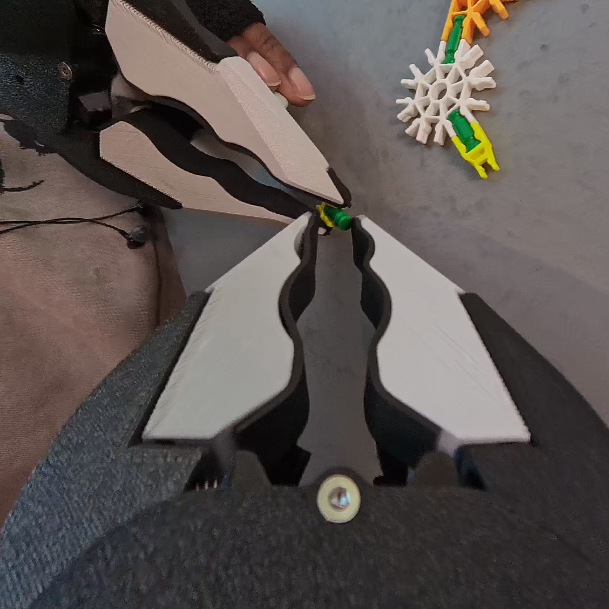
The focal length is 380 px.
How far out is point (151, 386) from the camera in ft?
0.254

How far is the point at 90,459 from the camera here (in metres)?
0.067

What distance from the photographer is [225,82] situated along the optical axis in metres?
0.121

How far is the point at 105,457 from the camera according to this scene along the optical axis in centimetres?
6.7

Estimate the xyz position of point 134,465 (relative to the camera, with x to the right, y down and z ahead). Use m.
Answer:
(-0.026, 0.024, 0.066)

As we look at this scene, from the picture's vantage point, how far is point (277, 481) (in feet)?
0.699

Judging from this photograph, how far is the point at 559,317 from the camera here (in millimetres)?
114

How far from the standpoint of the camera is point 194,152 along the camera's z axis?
6.24 inches

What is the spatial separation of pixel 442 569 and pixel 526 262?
103 millimetres

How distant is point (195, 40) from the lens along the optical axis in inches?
4.58

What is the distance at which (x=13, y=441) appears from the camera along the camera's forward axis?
20.6 cm

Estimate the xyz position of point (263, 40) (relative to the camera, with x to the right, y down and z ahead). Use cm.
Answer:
(-1.7, -11.0, 14.4)

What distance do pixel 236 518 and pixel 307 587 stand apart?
12 millimetres

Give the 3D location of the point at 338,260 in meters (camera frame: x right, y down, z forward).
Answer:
(0.018, -0.023, 0.178)
